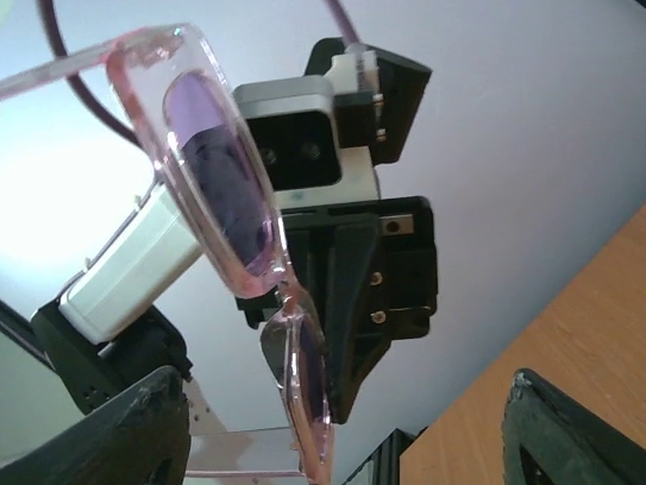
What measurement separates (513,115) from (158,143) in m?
0.66

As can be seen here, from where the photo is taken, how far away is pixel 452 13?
644 mm

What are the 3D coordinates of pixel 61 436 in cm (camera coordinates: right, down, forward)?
(-3.7, 2.7, 6.7)

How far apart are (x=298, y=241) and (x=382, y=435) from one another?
700 millimetres

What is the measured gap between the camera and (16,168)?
747mm

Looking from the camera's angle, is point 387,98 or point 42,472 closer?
point 42,472

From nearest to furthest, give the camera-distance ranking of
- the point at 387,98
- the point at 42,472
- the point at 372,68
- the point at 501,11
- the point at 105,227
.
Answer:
the point at 42,472 < the point at 372,68 < the point at 387,98 < the point at 501,11 < the point at 105,227

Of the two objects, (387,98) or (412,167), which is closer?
(387,98)

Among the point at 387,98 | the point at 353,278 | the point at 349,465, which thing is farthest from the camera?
the point at 349,465

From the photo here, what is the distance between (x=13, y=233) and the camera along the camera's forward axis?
77.5 cm

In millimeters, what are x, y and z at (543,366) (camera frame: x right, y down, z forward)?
(259, 146, 543)

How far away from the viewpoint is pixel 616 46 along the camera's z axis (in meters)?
0.61

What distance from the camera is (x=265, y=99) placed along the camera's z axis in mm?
181

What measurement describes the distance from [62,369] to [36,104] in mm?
498

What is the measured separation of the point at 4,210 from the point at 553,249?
87.3 centimetres

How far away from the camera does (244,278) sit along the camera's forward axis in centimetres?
11.5

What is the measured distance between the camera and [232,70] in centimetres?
67.6

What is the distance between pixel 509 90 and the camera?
0.65m

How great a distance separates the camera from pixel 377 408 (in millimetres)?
800

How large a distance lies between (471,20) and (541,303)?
1.423 feet

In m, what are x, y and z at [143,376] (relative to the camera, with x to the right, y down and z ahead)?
(-0.159, 0.118, 0.421)

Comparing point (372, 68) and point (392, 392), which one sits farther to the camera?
point (392, 392)

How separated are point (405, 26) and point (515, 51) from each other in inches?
6.36
